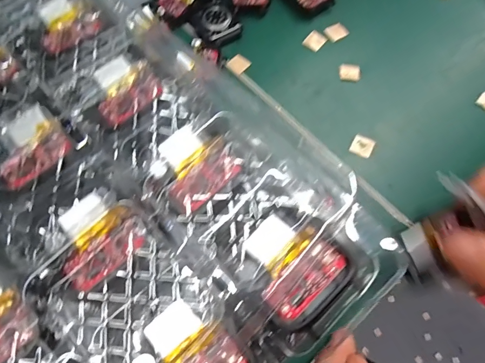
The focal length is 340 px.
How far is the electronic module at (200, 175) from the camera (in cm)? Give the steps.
Opposite edges: (166, 191), (225, 142)
Real size ≈ 3.3 cm
Apparent size = √((225 − 166)² + (191 − 142)²) = 77 px
Depth = focal length × real size / apparent size = 340 × 3.3 / 77 = 14.6 cm
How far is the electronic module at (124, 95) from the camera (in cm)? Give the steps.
Opposite edges: (101, 115), (158, 76)
Real size ≈ 3.3 cm
Apparent size = √((158 − 101)² + (115 − 76)²) = 69 px
Depth = focal length × real size / apparent size = 340 × 3.3 / 69 = 16.3 cm
